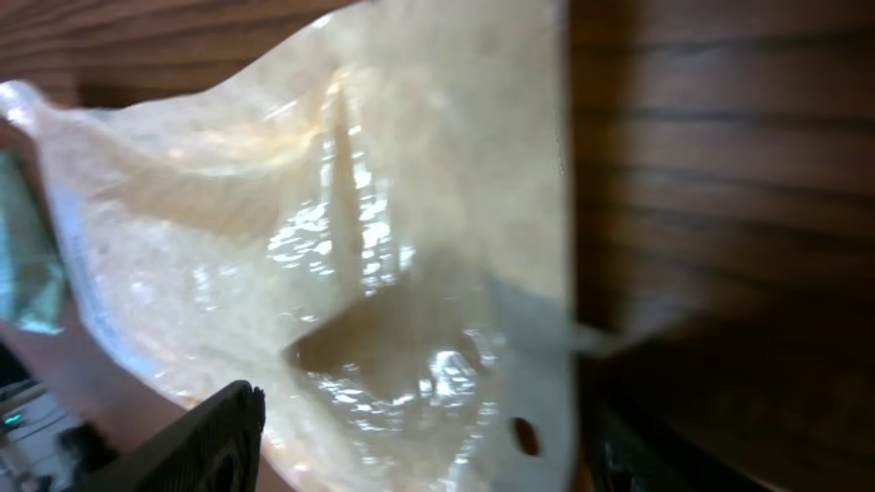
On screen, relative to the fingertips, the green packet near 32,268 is higher.
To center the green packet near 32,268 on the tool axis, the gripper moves 26.7 cm to the left and 6.4 cm down.
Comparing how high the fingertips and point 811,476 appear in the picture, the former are higher.
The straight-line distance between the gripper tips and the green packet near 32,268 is 33.1 cm.
